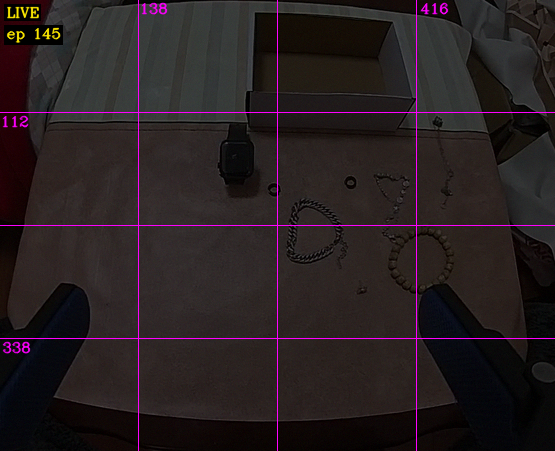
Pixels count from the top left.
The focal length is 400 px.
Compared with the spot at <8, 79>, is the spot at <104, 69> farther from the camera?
yes
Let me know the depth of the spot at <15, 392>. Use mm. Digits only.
67
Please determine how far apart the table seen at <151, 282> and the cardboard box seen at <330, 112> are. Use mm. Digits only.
260
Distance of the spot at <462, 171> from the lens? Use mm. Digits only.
454
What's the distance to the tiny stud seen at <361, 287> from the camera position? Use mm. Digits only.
399
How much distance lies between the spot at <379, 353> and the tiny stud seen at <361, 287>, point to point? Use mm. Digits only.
71
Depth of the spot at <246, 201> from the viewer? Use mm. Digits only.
423
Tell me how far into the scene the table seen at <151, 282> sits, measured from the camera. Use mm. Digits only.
389
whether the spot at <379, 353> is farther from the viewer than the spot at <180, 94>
no
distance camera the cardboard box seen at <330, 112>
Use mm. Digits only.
421
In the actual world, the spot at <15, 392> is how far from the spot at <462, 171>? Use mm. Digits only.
489
